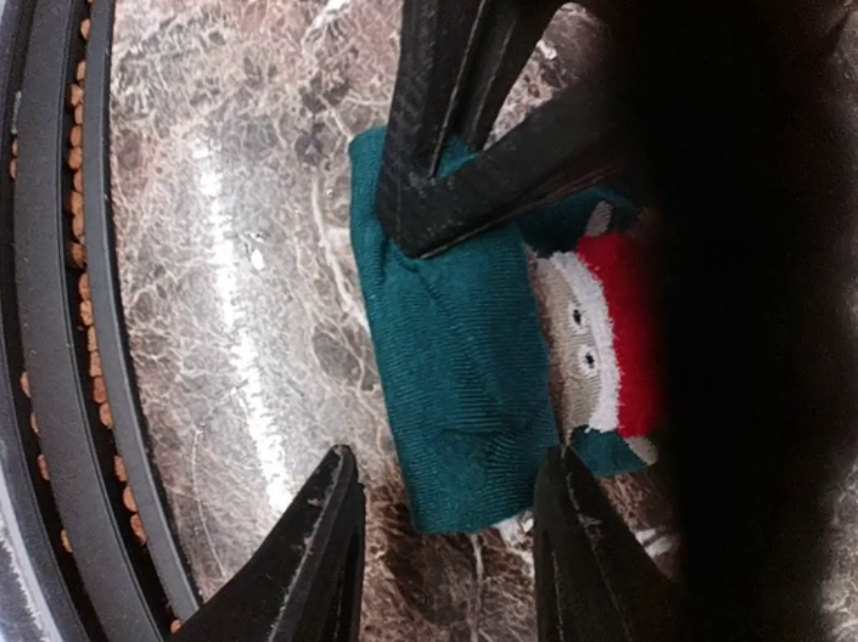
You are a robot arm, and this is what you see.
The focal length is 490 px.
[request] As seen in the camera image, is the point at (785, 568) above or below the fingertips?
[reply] below
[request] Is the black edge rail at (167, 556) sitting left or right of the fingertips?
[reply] left
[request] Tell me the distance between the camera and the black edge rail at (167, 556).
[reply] 11cm
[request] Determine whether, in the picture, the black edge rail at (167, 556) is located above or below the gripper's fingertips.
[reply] below
